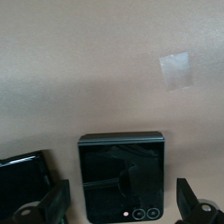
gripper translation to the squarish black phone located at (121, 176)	Left: 1 millimeter, then up: 10 millimeters, then back: 10 millimeters.
